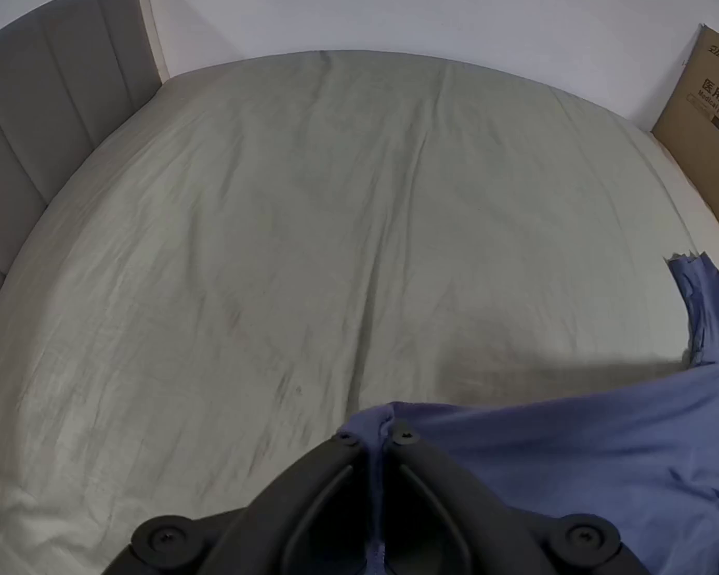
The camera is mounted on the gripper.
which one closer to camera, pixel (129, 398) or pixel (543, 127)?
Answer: Pixel (129, 398).
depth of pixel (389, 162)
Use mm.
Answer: Around 295 millimeters.
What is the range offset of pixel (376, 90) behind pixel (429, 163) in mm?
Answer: Around 109 millimeters.
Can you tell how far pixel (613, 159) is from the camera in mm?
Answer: Around 365 millimeters.
